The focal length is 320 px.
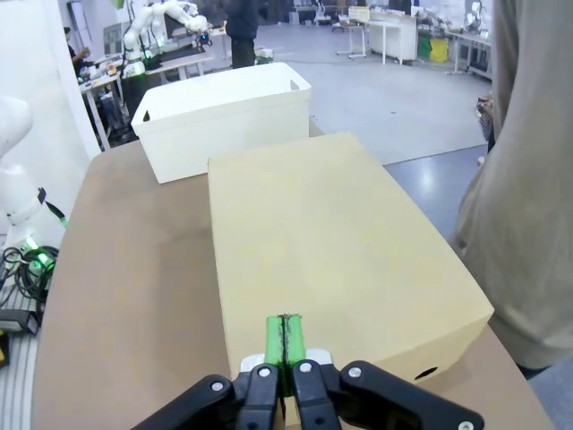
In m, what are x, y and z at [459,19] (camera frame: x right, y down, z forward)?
(3.047, -3.549, 4.289)

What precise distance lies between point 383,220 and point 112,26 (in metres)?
3.764

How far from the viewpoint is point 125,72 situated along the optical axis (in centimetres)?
239.5

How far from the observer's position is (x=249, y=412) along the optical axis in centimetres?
8.1

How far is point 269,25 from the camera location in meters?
6.175

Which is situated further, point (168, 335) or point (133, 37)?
point (133, 37)

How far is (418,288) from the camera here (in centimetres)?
25.8

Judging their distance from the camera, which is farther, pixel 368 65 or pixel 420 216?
pixel 368 65

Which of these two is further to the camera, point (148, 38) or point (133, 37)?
point (148, 38)

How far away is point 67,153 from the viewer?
149.2cm

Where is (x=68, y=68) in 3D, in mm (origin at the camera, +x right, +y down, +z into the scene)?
(-1182, -842, 1351)

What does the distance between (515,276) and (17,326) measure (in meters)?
0.939

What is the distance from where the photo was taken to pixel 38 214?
0.650 meters

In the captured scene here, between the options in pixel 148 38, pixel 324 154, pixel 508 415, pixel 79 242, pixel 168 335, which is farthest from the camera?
pixel 148 38

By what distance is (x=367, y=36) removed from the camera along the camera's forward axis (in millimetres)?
5400

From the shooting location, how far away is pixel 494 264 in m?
0.434

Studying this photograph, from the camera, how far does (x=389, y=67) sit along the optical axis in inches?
184.90

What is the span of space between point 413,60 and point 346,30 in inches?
68.06

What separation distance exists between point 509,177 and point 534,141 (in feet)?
0.232

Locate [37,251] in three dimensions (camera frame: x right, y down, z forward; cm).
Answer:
(-61.0, 7.0, 63.4)

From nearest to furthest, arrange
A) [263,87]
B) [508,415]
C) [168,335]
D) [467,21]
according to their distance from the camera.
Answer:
[508,415] < [168,335] < [263,87] < [467,21]

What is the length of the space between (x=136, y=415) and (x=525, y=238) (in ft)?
1.777

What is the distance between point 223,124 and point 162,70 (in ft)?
8.085
